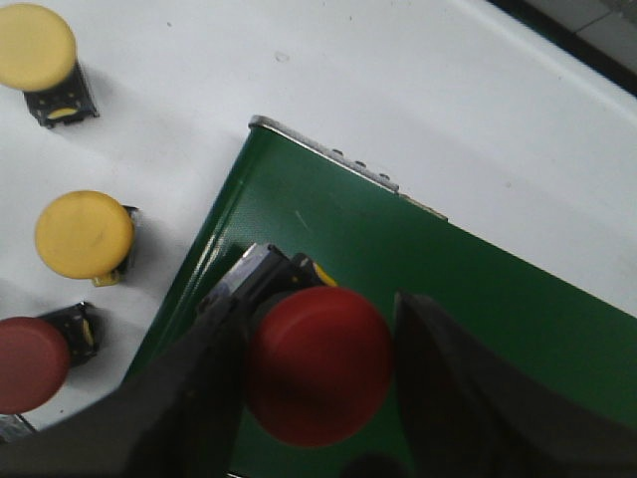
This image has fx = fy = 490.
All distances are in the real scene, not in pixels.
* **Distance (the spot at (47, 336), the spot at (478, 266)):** 20.3 cm
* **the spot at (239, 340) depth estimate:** 11.5 cm
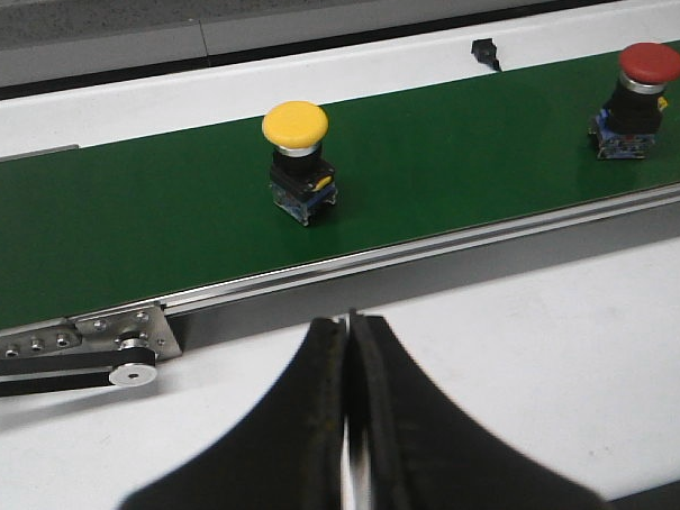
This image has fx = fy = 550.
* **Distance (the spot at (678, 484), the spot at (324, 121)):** 29.6 cm
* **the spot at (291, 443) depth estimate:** 7.1 cm
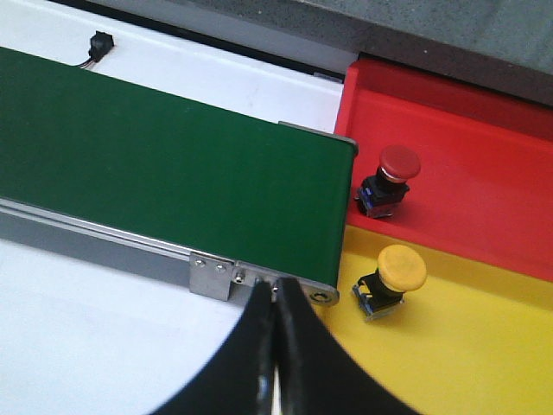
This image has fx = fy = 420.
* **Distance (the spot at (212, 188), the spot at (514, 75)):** 37.0 cm
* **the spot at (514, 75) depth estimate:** 48.0 cm
